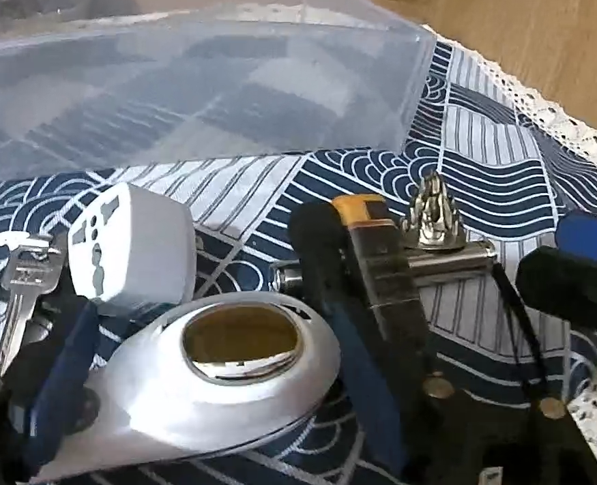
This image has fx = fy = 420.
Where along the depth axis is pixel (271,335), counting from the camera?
4.2 inches

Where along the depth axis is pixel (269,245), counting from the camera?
6.9 inches

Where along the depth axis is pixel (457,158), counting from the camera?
10.0 inches

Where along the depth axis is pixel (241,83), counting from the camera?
7.1 inches

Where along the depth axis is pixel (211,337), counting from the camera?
4.0 inches

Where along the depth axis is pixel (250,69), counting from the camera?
6.9 inches

